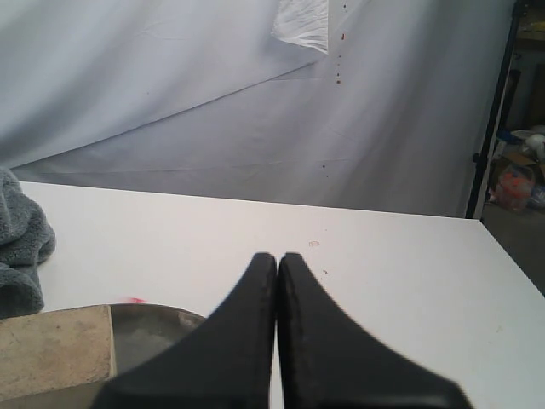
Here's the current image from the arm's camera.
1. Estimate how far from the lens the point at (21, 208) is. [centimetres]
45.1 cm
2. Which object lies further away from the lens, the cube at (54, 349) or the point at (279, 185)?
the point at (279, 185)
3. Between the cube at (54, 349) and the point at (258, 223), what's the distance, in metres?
0.387 m
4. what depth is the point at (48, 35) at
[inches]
44.4 in
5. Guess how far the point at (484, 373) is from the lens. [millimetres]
396 mm
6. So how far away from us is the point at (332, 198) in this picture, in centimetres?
132.2 cm
